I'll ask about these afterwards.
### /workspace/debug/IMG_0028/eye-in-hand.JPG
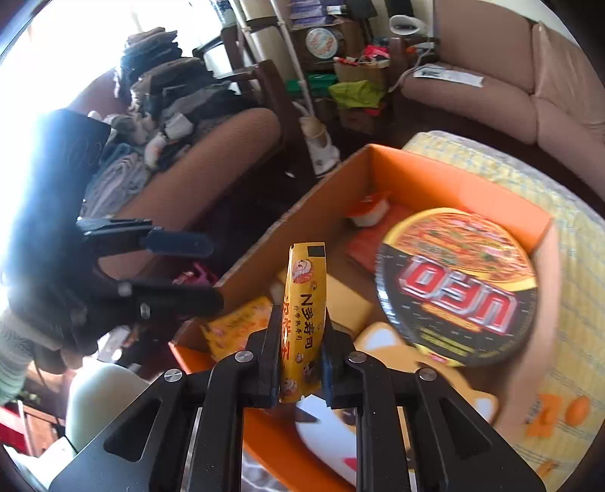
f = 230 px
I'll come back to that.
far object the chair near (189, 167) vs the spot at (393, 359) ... the chair near (189, 167)
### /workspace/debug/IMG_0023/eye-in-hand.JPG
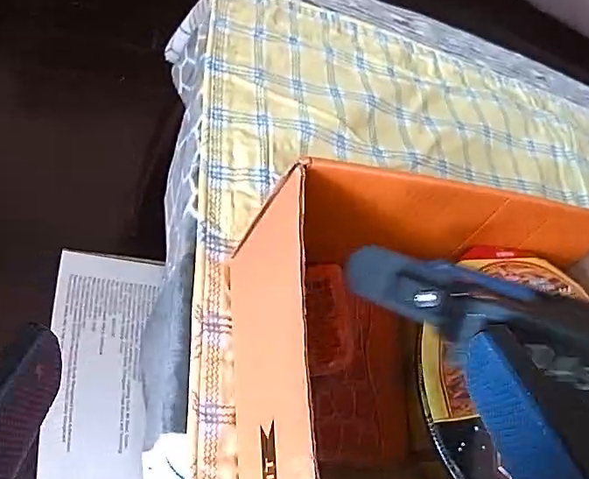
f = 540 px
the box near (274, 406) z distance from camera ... 20 centimeters
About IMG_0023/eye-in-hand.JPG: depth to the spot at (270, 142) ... 33 centimeters
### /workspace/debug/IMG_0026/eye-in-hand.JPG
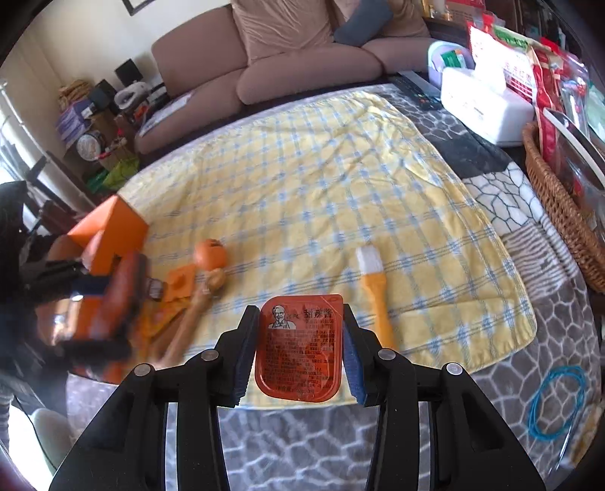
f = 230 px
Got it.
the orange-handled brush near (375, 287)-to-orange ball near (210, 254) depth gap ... 5 centimeters
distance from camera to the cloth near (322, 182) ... 30 centimeters
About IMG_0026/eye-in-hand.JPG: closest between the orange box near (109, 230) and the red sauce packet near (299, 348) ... the red sauce packet
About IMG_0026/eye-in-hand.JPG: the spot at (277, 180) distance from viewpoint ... 33 centimeters
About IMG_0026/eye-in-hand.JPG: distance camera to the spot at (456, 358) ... 15 centimeters
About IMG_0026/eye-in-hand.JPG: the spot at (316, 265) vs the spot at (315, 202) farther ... the spot at (315, 202)
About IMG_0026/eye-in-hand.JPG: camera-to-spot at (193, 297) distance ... 25 centimeters
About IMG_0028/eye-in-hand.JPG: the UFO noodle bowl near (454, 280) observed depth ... 16 centimeters
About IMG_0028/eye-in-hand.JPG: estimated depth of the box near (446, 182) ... 21 centimeters
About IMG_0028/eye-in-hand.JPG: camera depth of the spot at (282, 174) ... 80 centimeters
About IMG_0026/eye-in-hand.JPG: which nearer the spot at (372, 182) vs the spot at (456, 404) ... the spot at (456, 404)
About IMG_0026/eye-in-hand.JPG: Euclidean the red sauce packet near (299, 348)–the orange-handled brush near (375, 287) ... 13 centimeters
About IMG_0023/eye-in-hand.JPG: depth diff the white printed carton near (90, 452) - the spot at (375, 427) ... 7 centimeters
